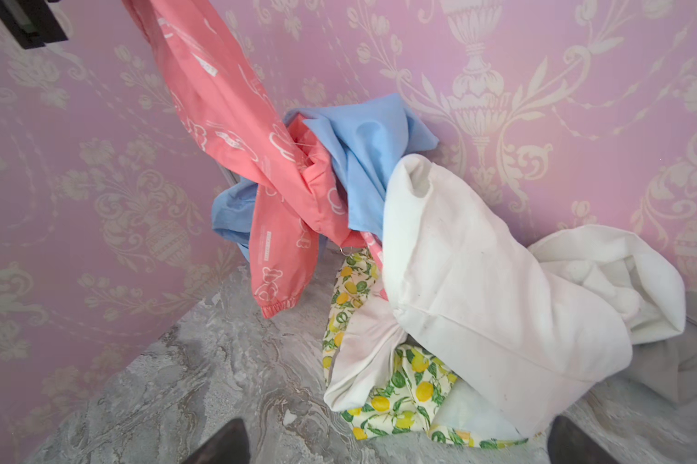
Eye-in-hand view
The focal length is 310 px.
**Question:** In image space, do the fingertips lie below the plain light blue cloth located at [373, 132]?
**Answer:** yes

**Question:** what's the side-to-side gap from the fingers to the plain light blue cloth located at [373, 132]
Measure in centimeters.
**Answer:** left: 1.7cm

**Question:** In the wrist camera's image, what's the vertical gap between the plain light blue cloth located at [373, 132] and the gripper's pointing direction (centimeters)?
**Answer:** up: 5.5cm

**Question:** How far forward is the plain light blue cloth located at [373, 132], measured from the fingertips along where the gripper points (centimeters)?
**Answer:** ~24.7cm

